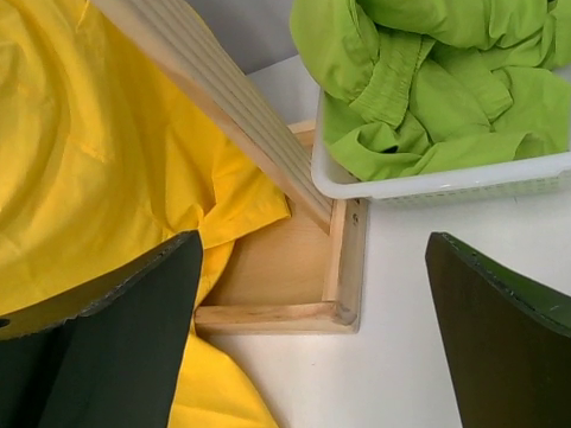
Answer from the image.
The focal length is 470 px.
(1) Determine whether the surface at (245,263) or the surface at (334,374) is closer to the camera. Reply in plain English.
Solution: The surface at (334,374) is closer.
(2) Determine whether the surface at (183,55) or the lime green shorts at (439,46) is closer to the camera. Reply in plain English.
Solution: The surface at (183,55) is closer.
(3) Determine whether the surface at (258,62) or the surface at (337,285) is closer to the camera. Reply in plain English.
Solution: The surface at (337,285) is closer.
